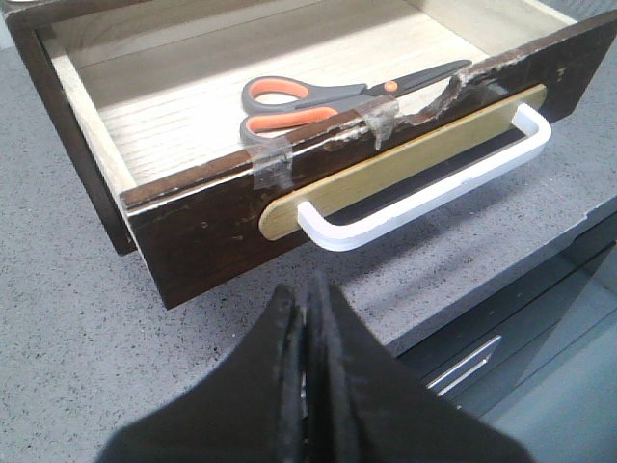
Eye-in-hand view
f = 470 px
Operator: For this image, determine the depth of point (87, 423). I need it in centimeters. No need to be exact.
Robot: 31 centimeters.
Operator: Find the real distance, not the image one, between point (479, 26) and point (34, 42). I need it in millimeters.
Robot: 316 millimeters.
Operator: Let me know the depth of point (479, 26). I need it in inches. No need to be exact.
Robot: 15 inches.
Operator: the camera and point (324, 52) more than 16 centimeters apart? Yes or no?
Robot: Yes.
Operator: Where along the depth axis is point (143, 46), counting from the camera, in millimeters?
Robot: 366 millimeters.
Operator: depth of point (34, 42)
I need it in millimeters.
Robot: 267 millimeters.
